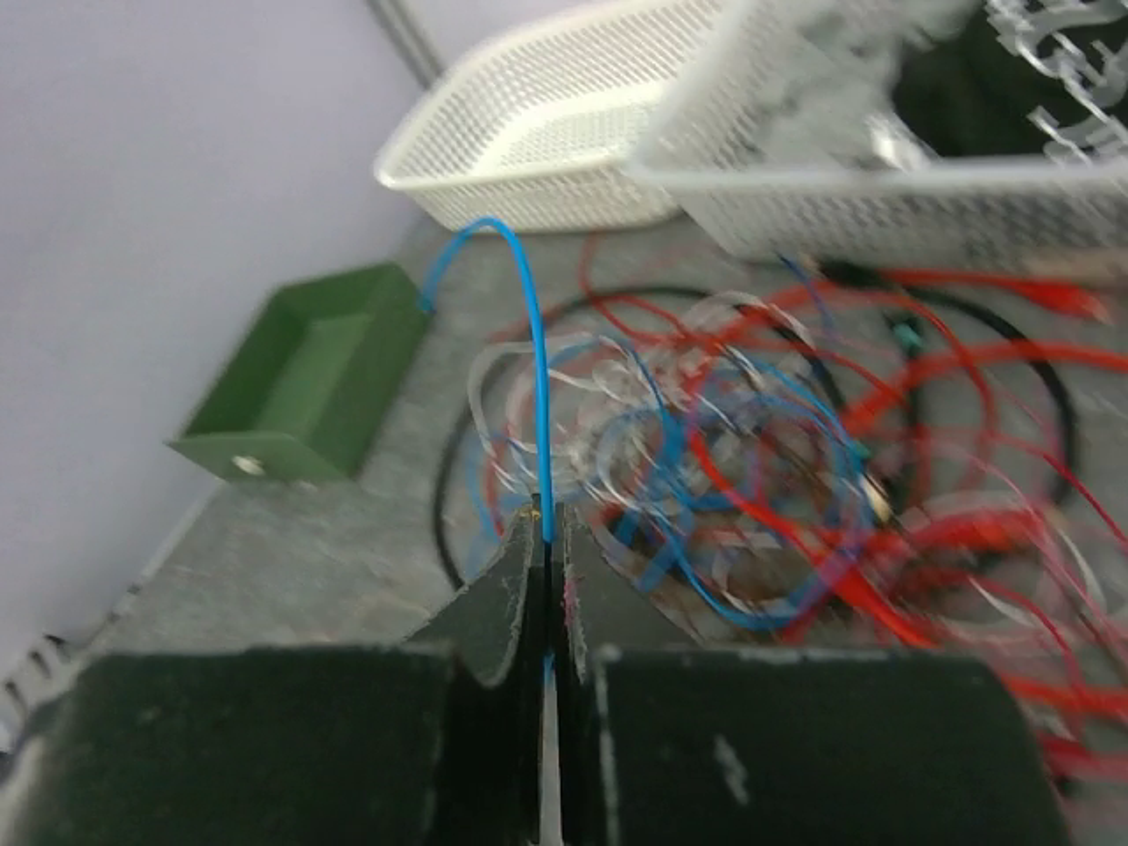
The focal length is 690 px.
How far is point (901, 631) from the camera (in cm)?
28.2
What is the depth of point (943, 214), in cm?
34.0
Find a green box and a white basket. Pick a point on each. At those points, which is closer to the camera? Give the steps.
Green box: pixel (314, 418), depth: about 52.1 cm
White basket: pixel (522, 136), depth: about 75.9 cm
Comparison: 52.1 < 75.9
Answer: green box
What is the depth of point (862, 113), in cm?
38.6
